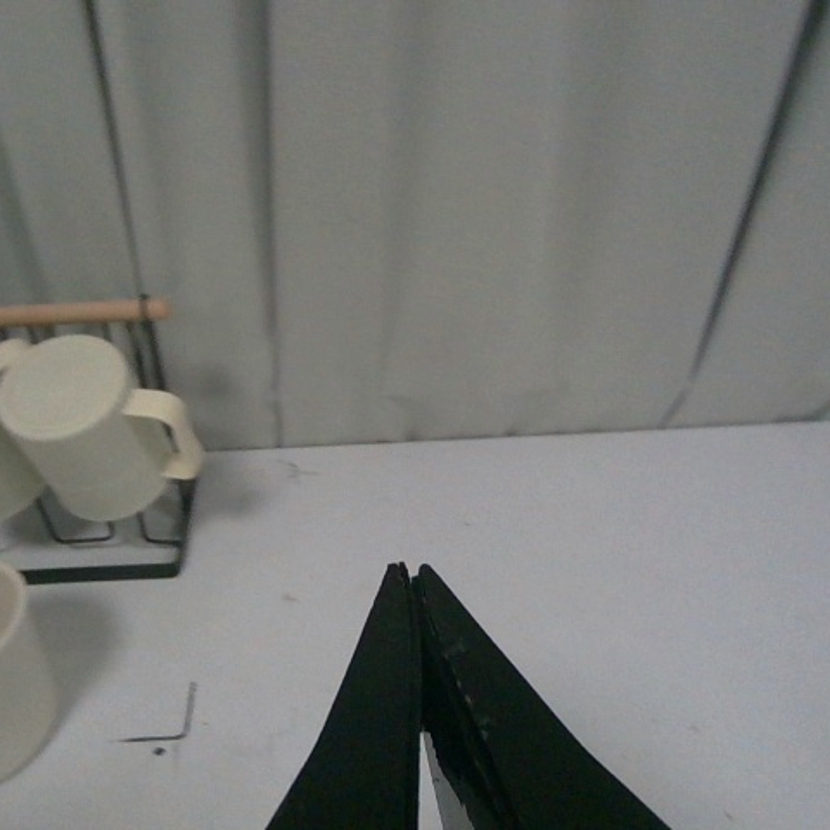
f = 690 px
(1) If the camera turned toward the cup and badly overshot, from which edge of the view would the cup leave, right or left?
A) right
B) left
Solution: A) right
(2) Would the cup have to move leftward in the picture to reach its centre?
A) yes
B) no
Solution: B) no
